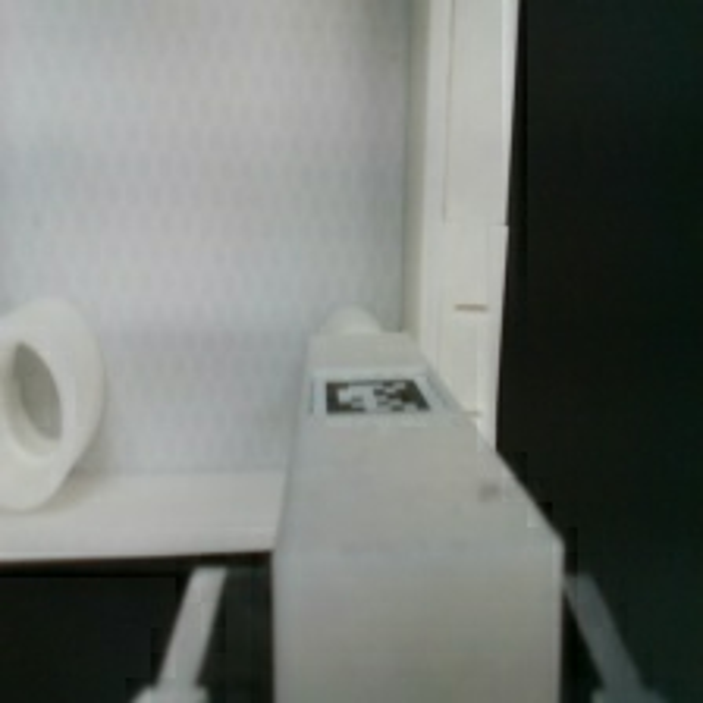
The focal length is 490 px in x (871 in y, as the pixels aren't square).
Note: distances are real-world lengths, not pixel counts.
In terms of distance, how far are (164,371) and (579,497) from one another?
0.165 m

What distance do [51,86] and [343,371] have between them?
11.5 centimetres

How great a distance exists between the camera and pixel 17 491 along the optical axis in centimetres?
15.4

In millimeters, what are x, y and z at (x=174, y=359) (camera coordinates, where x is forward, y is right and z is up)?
(176, -65, -3)

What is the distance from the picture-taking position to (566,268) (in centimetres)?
19.3

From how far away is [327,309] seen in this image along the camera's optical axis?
0.594ft

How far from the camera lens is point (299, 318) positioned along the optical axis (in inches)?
7.09

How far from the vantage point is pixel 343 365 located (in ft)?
0.415

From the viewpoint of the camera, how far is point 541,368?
0.644ft

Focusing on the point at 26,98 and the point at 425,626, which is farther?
the point at 26,98

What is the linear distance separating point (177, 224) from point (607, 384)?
0.169 meters

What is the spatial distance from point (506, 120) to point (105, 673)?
18.1cm

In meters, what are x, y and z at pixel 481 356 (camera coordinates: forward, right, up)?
(0.163, 0.041, -0.002)

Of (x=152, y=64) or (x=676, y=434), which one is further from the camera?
(x=676, y=434)

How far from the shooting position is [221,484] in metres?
0.177

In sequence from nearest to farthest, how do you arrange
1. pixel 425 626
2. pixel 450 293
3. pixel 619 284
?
pixel 425 626, pixel 450 293, pixel 619 284

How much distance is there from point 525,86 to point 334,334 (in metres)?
0.088

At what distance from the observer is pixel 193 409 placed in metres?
0.179

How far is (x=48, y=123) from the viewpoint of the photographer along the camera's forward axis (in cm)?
16.2

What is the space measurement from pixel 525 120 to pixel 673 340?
8.3cm

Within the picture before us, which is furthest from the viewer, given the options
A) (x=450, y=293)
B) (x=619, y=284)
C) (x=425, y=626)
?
(x=619, y=284)

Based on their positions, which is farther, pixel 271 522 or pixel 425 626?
pixel 271 522

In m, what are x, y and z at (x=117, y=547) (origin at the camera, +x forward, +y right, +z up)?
(0.154, -0.074, -0.035)
